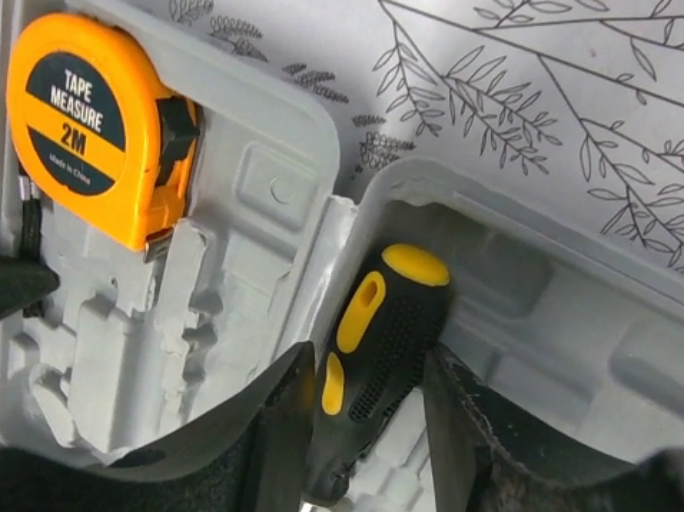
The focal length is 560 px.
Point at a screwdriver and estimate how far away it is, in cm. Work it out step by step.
Pixel: (387, 328)
Edges: (325, 358), (407, 392)
Span in the image = √((407 − 325)² + (392 − 358)²) = 89 px
Real span ≈ 2.3 cm
Distance from the camera = focal length × real span / span in the image = 560 × 2.3 / 89 = 14.5 cm
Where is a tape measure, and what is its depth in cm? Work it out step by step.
Pixel: (103, 135)
Edges: (17, 39), (181, 215)
Span in the image = √((181 − 17)² + (215 − 39)²) = 241 px
Real span ≈ 6.7 cm
Distance from the camera = focal length × real span / span in the image = 560 × 6.7 / 241 = 15.6 cm
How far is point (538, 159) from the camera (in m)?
0.137
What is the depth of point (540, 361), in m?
0.147
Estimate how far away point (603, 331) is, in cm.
13.9
